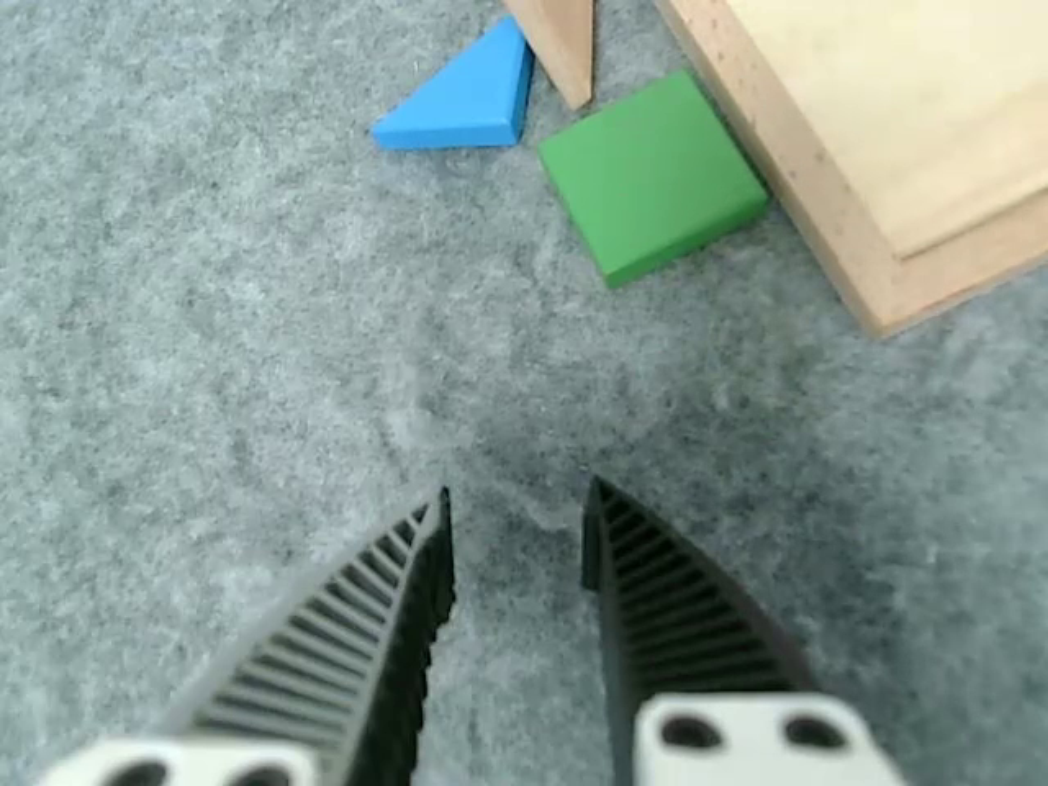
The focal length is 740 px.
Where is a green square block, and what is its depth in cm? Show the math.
Position in the image: (649, 172)
Edge pixels: (574, 218), (729, 137)
Size in the image = √((729 - 574)² + (218 - 137)²) = 175 px
True size ≈ 3.3 cm
Depth = focal length × true size / size in the image = 740 × 3.3 / 175 = 14.0 cm
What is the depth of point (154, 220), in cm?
18.1
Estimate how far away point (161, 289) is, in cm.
17.4
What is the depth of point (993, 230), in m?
0.129
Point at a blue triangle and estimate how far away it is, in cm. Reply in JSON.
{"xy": [470, 105], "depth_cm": 16.1}
